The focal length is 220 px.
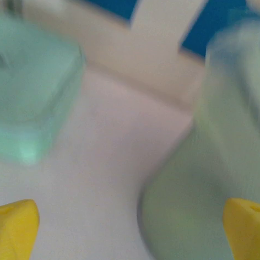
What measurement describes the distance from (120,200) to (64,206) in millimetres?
93

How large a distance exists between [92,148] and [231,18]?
0.390 m

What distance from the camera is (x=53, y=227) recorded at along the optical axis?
1.020 feet

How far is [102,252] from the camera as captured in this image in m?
0.314

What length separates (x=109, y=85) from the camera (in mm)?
541

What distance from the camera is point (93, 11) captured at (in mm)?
494

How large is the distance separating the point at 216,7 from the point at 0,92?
432 millimetres

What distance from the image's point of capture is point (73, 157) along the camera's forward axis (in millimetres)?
388

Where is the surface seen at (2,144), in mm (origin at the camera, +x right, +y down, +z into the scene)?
(-184, 20, 307)

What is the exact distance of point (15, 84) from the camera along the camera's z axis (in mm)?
318

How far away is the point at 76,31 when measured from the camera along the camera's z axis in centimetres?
53.6

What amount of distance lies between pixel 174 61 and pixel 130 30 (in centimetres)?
13.2

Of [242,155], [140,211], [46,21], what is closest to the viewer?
[242,155]

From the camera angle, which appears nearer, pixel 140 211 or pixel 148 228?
pixel 148 228

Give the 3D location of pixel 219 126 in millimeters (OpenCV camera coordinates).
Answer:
(80, -3, 194)

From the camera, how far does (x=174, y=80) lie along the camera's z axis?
581 mm

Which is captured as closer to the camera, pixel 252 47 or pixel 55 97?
pixel 252 47
